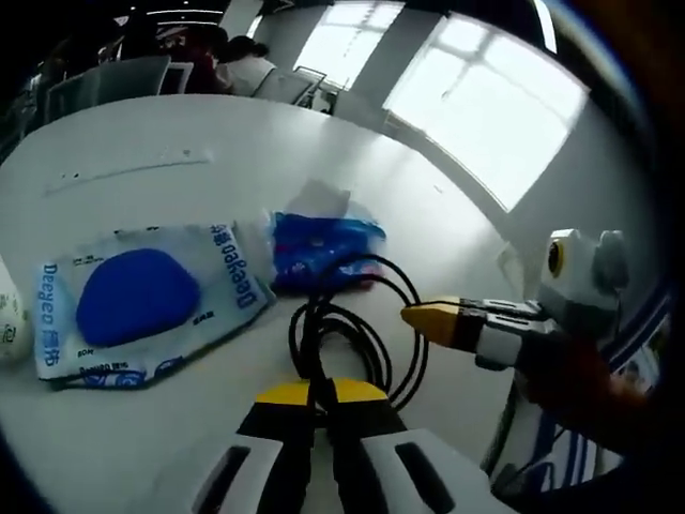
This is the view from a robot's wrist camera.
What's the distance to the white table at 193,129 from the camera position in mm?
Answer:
Approximately 323 millimetres.
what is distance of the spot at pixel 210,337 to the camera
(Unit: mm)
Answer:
Looks like 145 millimetres.
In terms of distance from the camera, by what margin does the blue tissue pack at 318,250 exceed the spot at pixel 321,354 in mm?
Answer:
Around 40 millimetres, I think.
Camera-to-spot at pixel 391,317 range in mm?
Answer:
235 millimetres or so.
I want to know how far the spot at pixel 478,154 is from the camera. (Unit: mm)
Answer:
Roughly 1443 millimetres.
